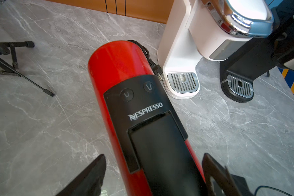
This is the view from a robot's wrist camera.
Input: How far must you still advance to be level with the red coffee machine at (119, 68), in mm? Digits only.
Output: 55
Input: Quick one: lateral offset from the jaws to the red coffee machine at (119, 68), in mm? Digits only. Positive means right.
Output: -37
